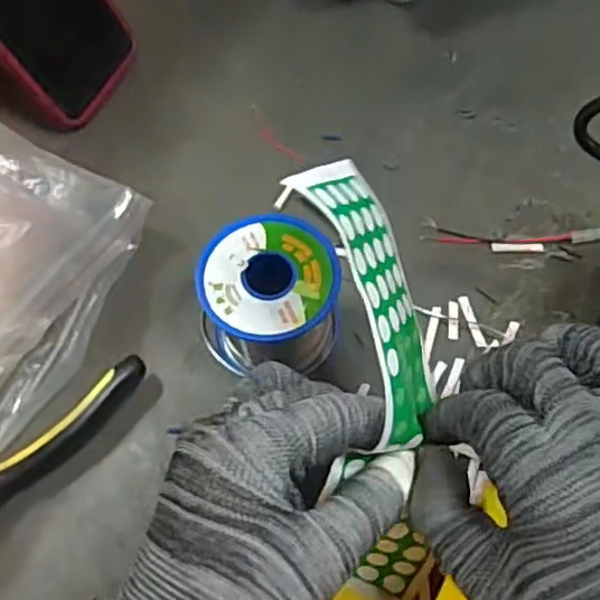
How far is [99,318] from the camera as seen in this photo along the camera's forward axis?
0.40 meters

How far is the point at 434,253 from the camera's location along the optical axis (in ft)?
1.37

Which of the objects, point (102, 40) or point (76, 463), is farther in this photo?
point (102, 40)

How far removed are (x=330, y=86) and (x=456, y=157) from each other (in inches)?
3.83

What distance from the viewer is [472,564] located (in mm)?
250

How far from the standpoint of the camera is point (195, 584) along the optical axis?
24.2cm

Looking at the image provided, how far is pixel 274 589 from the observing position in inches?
9.51

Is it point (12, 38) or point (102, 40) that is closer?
point (12, 38)

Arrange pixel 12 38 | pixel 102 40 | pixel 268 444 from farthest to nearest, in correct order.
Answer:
pixel 102 40
pixel 12 38
pixel 268 444

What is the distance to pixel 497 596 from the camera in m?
0.24

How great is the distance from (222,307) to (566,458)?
17.3 cm

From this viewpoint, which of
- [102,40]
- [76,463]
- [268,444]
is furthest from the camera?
[102,40]

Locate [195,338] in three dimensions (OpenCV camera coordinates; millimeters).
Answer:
(-54, 21, 406)

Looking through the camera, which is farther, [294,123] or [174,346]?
[294,123]

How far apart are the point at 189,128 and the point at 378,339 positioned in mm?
260

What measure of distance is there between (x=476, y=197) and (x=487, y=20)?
143 millimetres

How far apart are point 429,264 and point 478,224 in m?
0.04

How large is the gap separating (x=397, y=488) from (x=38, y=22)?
0.33 m

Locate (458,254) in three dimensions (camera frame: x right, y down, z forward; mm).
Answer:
(93, -26, 417)

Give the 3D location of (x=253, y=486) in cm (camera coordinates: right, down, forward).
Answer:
(-1.4, 6.2, 24.8)

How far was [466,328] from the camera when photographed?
39.5 centimetres

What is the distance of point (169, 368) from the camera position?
0.40 metres

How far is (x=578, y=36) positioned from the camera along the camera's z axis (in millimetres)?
483
